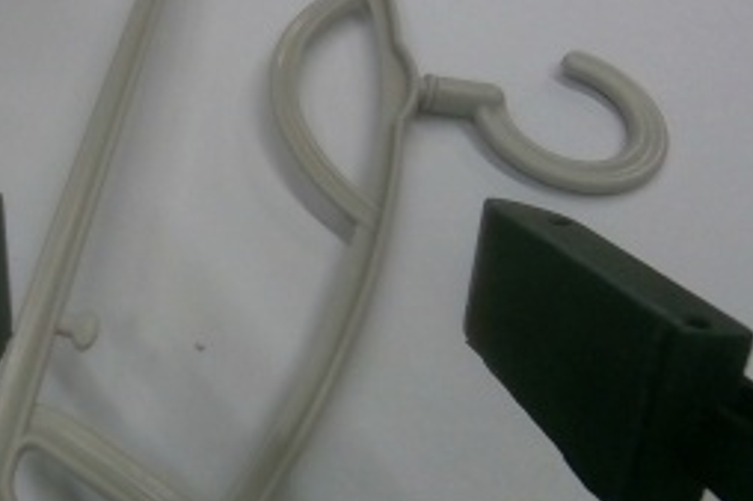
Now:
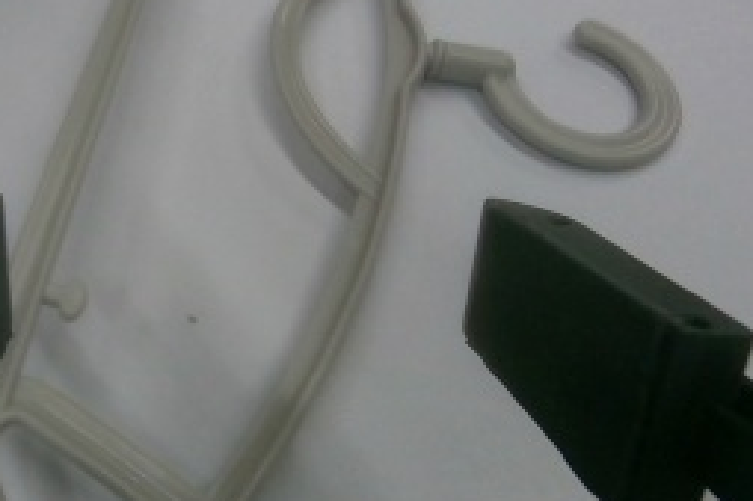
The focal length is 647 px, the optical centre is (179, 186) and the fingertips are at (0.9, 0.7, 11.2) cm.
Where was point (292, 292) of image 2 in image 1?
[294, 319]
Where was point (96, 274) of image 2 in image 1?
[107, 305]
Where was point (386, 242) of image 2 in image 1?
[384, 269]
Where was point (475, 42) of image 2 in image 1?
[466, 76]
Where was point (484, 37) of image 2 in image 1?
[475, 70]
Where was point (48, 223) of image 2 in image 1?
[62, 256]
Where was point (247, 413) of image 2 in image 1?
[254, 436]
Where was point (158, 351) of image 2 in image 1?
[168, 378]
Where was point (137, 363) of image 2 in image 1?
[148, 389]
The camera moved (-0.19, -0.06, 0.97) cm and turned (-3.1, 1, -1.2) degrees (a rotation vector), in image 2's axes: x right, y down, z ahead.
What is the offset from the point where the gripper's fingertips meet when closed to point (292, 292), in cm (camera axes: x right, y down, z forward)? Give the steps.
Match in image 1: (294, 319)
Lens distortion: small
Without the rotation = (294, 319) rotated by (3.1, -1, 1.2) degrees = (279, 285)
Disparity in x = 279 - 292 = -13 px
Pixels from centre = 279 - 179 = 100 px
Depth = (focal length · move right - pixels from centre · move ahead) / disparity = (647 · (-0.19) - 100 · 0.97) / (-13) = (-122.93 - 97) / (-13) = -219.93 / (-13) = 16.9 cm
Right of the camera = (x - centre x) · depth / focal length = (292 - 179) · 16.9 / 647 = 3.0 cm
Down from the camera = (y - centre y) · depth / focal length = (292 - 186) · 16.9 / 647 = 2.8 cm
From the fingertips = (right, down, depth) - fingertips = (3.0, 2.8, 16.9) - (0.9, 0.7, 11.2) = (2.1, 2.1, 5.7) cm
Between the fingers? no
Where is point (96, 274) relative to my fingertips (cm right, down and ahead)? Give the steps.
Match in image 1: (107, 305)
Lens distortion: small
Without the rotation = (107, 305) rotated by (3.1, -1, 1.2) degrees = (94, 268)
Disparity in y = 268 - 274 = -6 px, too small to triangulate
Depth by eye ≈ 18.1 cm
Right of the camera = (x - centre x) · depth / focal length = (96 - 179) · 18.1 / 647 = -2.3 cm
Down from the camera = (y - centre y) · depth / focal length = (274 - 186) · 18.1 / 647 = 2.5 cm
From the fingertips = (right, down, depth) - fingertips = (-2.3, 2.5, 18.1) - (0.9, 0.7, 11.2) = (-3.2, 1.8, 6.9) cm
Between the fingers? no
